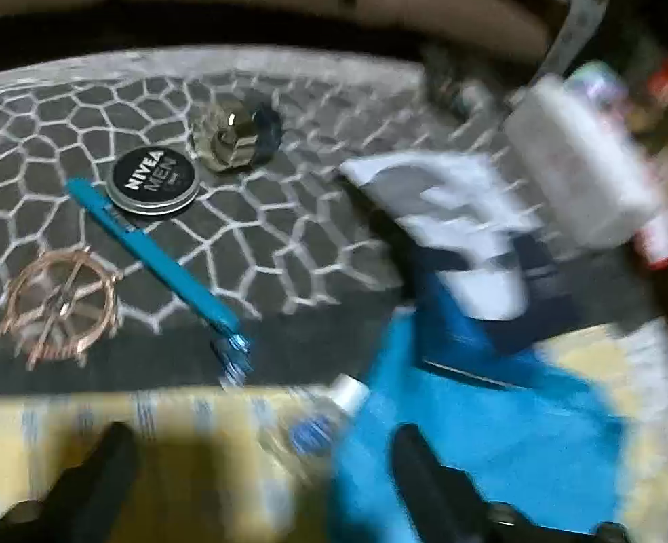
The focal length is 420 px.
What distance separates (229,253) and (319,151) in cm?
12.2

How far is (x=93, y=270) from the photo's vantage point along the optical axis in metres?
0.20

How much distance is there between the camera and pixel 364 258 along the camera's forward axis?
0.869ft

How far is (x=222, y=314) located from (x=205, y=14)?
2.456ft

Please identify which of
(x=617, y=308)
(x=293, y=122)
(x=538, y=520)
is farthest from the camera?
(x=617, y=308)

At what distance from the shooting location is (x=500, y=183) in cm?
33.5

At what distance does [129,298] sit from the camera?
195 millimetres

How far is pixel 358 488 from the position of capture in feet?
0.54

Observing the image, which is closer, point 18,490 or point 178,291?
point 18,490

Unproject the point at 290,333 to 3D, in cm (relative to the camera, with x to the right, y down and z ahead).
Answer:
(-2.3, 3.2, 21.7)

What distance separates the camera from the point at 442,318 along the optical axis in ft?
0.69

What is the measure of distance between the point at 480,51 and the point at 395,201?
1050 millimetres

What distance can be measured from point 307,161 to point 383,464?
0.693 feet

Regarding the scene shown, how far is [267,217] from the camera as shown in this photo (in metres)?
0.26

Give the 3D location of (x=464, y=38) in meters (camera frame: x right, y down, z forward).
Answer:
(0.376, -0.631, 0.975)

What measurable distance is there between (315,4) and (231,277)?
2.480ft

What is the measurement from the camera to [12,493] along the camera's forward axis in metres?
0.12

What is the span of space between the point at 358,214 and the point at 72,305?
188 mm

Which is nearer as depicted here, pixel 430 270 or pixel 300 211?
pixel 430 270

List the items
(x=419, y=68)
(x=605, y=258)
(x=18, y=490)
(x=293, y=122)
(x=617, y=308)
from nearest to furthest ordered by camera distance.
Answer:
(x=18, y=490) < (x=293, y=122) < (x=617, y=308) < (x=605, y=258) < (x=419, y=68)

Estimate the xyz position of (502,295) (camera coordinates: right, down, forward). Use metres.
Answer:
(0.097, 0.011, 0.226)

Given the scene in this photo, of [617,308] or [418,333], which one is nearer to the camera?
[418,333]

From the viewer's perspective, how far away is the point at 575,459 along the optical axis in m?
0.22
